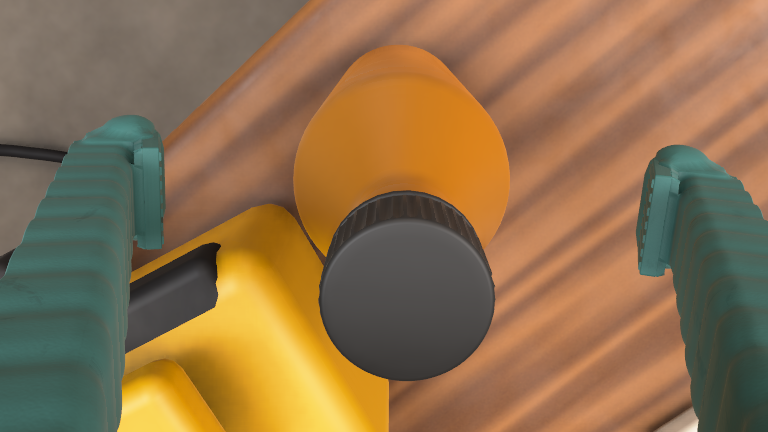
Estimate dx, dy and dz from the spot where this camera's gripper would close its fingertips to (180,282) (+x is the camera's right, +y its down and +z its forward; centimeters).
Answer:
(-9.7, 4.1, 1.9)

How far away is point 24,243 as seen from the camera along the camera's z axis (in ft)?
0.534

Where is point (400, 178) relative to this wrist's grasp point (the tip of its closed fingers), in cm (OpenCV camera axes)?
(-0.4, 0.3, -12.4)

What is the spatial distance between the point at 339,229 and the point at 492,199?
0.073 m

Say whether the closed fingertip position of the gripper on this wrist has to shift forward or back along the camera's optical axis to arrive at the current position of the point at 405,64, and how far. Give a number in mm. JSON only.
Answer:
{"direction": "back", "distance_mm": 45}

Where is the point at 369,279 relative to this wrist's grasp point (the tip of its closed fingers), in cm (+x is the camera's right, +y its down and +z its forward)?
(-1.0, 2.4, -16.4)

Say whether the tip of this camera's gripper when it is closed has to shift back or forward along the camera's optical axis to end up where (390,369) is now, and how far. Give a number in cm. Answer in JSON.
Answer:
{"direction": "back", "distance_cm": 15.9}

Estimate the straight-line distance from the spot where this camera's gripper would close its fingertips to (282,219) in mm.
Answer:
109

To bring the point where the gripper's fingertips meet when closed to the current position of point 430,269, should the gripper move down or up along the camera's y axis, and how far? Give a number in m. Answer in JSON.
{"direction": "down", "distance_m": 0.022}

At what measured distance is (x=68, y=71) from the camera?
1.197 meters

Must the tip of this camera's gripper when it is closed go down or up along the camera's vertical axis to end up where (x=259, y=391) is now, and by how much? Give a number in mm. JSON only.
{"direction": "down", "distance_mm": 92}

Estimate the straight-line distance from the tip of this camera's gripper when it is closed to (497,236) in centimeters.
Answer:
14.1

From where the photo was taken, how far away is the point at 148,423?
289 millimetres

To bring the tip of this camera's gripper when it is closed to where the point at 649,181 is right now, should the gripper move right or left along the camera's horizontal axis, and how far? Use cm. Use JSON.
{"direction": "right", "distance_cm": 9.4}

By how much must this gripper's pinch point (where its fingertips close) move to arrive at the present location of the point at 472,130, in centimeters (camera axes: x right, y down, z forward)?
(1.8, -1.2, -9.0)

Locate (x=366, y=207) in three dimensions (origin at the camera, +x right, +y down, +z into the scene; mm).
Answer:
(-4, -2, 152)

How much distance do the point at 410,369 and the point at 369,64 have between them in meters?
0.168

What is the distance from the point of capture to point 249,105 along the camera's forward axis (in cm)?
40.9

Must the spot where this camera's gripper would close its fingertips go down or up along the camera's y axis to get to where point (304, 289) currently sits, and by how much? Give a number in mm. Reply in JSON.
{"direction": "down", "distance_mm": 48}
